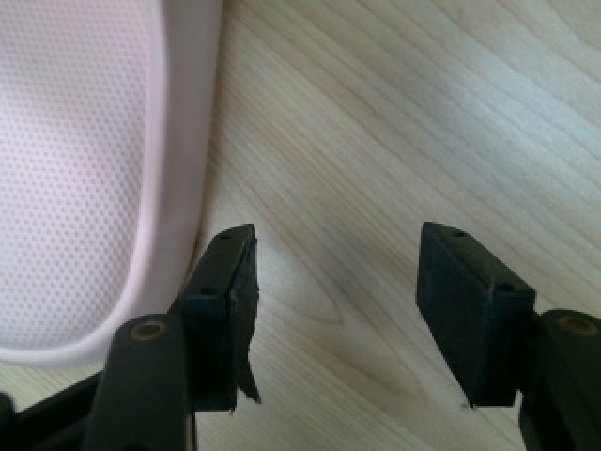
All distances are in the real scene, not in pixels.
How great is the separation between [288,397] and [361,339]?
0.034 m

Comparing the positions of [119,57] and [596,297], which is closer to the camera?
[119,57]

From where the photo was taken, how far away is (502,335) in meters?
0.070

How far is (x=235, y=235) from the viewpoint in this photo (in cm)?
9.6

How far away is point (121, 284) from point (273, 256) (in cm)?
4.9

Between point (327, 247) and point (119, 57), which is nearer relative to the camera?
point (119, 57)

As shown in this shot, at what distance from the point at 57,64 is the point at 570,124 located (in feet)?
0.512

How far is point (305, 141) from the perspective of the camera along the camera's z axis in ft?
0.450

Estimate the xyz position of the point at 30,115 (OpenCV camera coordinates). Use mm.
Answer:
(-73, -30, 110)

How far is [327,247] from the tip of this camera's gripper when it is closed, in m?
0.028

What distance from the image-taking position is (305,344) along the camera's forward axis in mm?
144

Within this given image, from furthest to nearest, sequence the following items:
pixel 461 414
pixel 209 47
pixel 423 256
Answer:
pixel 461 414 > pixel 209 47 > pixel 423 256

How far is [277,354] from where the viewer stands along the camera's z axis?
0.145 meters

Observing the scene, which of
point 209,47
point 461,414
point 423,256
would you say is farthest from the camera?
point 461,414

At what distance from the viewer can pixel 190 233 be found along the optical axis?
0.133m

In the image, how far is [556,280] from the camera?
137mm

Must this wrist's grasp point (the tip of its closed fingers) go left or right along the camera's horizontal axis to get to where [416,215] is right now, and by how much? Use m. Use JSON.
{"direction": "right", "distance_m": 0.029}

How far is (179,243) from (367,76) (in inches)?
3.20

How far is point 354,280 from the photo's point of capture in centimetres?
14.1

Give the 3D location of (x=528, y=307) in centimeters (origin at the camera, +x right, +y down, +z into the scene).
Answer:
(3.9, 1.4, 6.9)

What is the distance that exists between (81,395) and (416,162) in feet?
0.370

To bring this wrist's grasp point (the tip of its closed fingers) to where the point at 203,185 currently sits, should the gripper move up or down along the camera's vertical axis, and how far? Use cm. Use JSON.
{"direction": "up", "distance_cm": 2.0}

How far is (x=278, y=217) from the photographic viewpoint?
0.140 meters

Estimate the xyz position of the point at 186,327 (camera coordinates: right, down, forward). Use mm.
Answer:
(-20, 18, 71)

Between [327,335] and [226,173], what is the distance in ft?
0.218

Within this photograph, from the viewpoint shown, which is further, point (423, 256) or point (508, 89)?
point (508, 89)

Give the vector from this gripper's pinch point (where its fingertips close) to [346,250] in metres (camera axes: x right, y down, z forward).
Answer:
(0.006, 0.002, 0.028)
